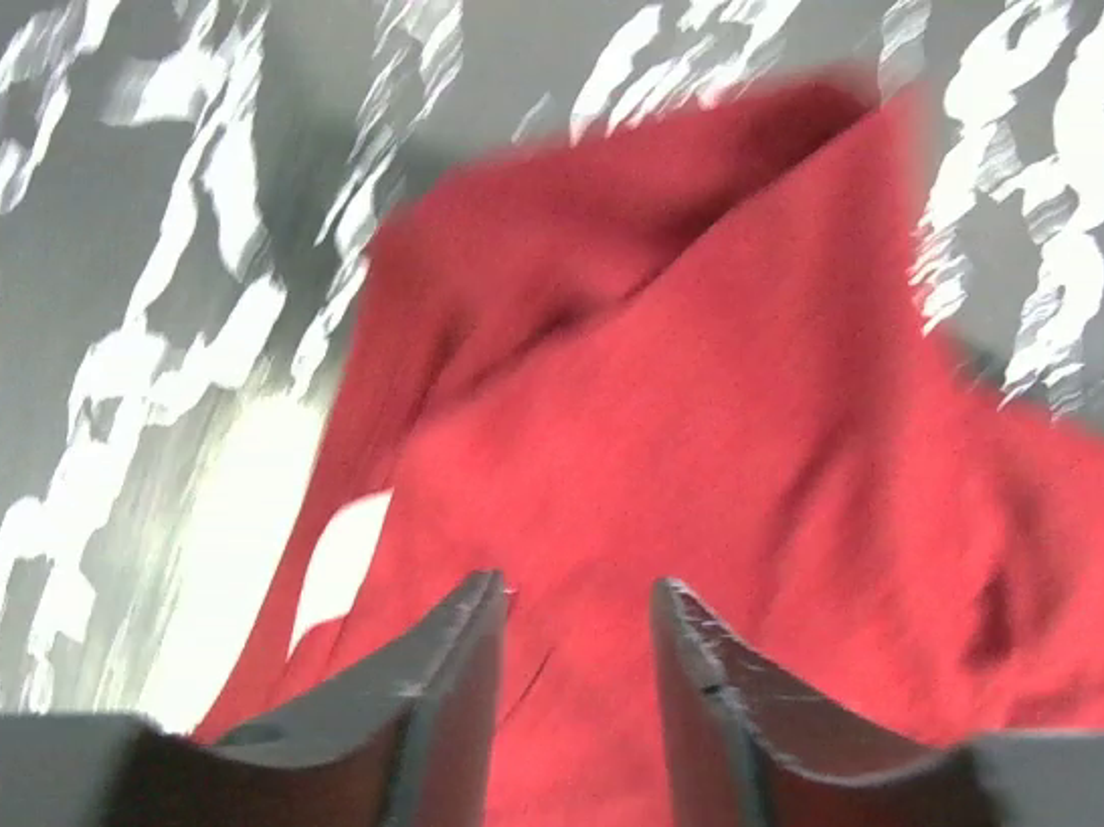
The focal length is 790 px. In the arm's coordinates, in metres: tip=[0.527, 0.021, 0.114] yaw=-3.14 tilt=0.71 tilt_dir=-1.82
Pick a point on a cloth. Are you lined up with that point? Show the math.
Cloth: at (646, 362)
Spot straight below the gripper: (516, 500)
Gap right in the image ≈ 0.036 m
Gap up in the image ≈ 0.042 m
Image right, in the arm's axes = (cos(yaw), sin(yaw)) = (cos(-3.14), sin(-3.14)) = (-1.000, -0.002)
Image up, in the arm's axes = (-sin(yaw), cos(yaw)) = (0.002, -1.000)
Move = gap right × image right + gap up × image up = 0.036 × (-1.000, -0.002) + 0.042 × (0.002, -1.000) = (-0.036, -0.042) m
Target = tip + move = (0.527, 0.021) + (-0.036, -0.042) = (0.491, -0.021) m
Length of the move = √((-0.036)² + (-0.042)²) = 0.055 m
Lined up (within 0.02 m)? 0.055 ≥ 0.02, so no
